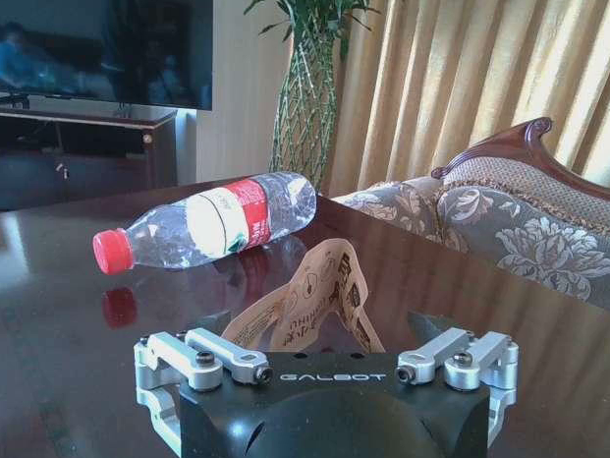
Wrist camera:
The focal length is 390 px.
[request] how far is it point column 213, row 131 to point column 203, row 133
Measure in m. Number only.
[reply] 0.08
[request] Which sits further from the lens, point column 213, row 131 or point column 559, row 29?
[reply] point column 213, row 131
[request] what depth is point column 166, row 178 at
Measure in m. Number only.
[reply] 2.28
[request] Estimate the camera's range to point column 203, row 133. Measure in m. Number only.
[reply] 2.46
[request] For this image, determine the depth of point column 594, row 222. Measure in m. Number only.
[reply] 1.14
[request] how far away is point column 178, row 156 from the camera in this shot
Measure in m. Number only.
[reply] 2.45
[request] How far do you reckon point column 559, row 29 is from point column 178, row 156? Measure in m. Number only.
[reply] 2.11
